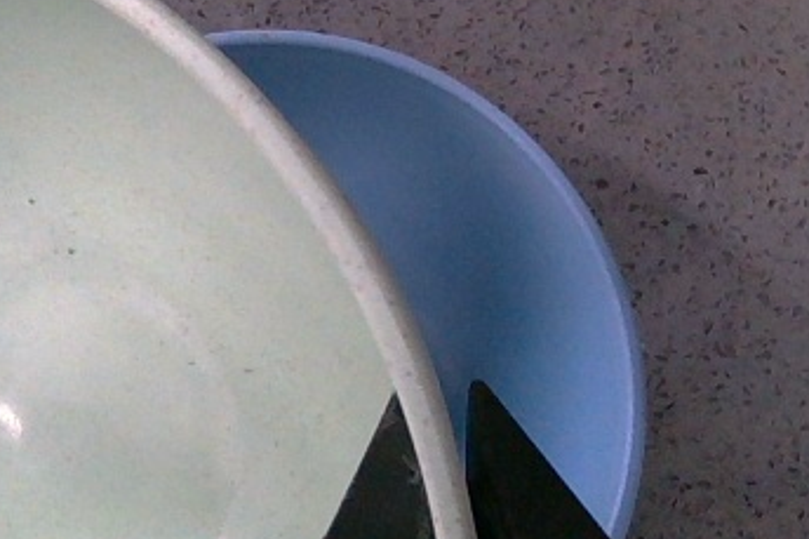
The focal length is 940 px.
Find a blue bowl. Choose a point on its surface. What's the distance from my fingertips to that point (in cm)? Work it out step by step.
Where the fingertips would meet: at (413, 410), depth ≈ 10.0 cm
Blue bowl: at (450, 151), depth ≈ 18.9 cm
Ahead = object depth − fingertip depth = 18.9 − 10.0 = 8.9 cm
Right of the fingertips ≈ 1.4 cm
Down from the fingertips ≈ -3.2 cm
Total distance = √(ahead² + right² + down²) = √(8.9² + 1.4² + (-3.2)²) = 9.6 cm
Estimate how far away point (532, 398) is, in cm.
18.0
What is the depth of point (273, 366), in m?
0.123
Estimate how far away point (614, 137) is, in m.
0.245
